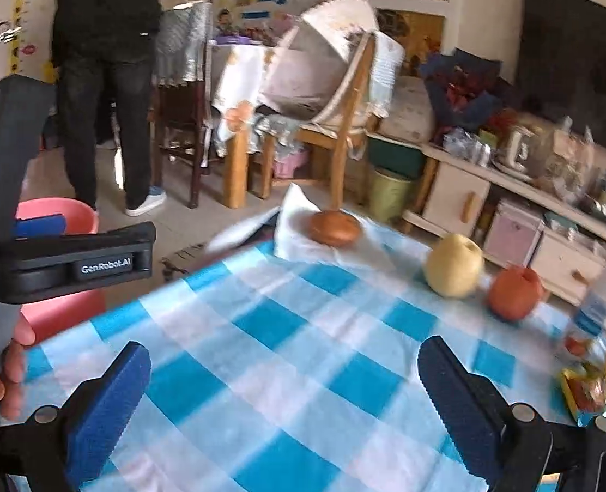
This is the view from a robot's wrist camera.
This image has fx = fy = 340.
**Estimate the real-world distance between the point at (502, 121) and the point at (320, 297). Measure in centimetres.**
142.6

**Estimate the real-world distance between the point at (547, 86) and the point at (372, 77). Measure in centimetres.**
84.4

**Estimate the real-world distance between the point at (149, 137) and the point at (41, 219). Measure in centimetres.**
122.4

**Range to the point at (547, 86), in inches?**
42.6

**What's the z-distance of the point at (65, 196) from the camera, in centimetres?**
147.9

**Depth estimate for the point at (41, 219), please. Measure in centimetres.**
20.2

